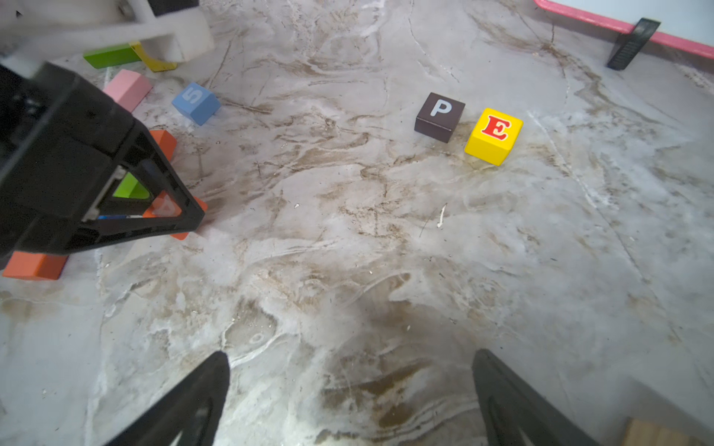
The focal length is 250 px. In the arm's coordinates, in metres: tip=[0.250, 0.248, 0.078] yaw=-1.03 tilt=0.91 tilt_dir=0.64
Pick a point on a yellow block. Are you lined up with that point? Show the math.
Yellow block: at (494, 135)
Where the gripper would land, going straight down: (366, 359)
Gap right in the image ~ 0.097 m
Gap up in the image ~ 0.136 m
Image right, in the arm's axes = (cos(yaw), sin(yaw)) = (cos(-1.03), sin(-1.03)) = (0.515, -0.857)
Image up, in the arm's axes = (-sin(yaw), cos(yaw)) = (0.857, 0.515)
Move = gap right * image right + gap up * image up = 0.097 * (0.515, -0.857) + 0.136 * (0.857, 0.515) = (0.167, -0.013) m
Target = tip + move = (0.250, 0.248) + (0.167, -0.013) = (0.417, 0.235) m
Length of the move = sqrt(0.167**2 + (-0.013)**2) = 0.168 m
Lined up (within 0.02 m)? 0.168 >= 0.02, so no
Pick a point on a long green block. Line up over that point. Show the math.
Long green block: at (112, 56)
Where the gripper would land, going straight down: (366, 359)
Gap right in the image ~ -0.281 m
Gap up in the image ~ 0.281 m
Image right, in the arm's axes = (cos(yaw), sin(yaw)) = (cos(-1.03), sin(-1.03)) = (0.515, -0.857)
Image up, in the arm's axes = (-sin(yaw), cos(yaw)) = (0.857, 0.515)
Move = gap right * image right + gap up * image up = -0.281 * (0.515, -0.857) + 0.281 * (0.857, 0.515) = (0.096, 0.386) m
Target = tip + move = (0.250, 0.248) + (0.096, 0.386) = (0.346, 0.634) m
Length of the move = sqrt(0.096**2 + 0.386**2) = 0.398 m
Lined up before moving (within 0.02 m)? 0.398 >= 0.02, so no
